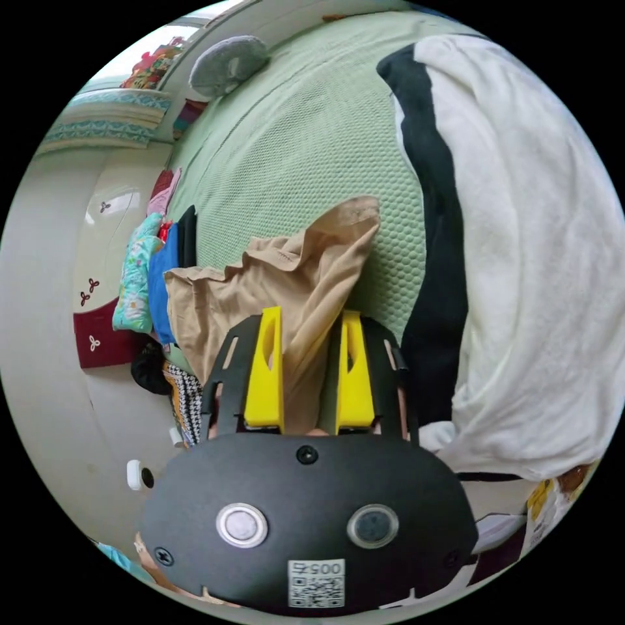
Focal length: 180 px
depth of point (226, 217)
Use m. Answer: 0.346 m
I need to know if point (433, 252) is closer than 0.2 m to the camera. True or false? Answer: True
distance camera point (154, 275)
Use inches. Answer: 19.7 in
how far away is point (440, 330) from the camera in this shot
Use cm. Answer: 9.5 cm
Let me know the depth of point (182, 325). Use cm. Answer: 41.8 cm
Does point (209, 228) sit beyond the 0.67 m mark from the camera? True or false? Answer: False
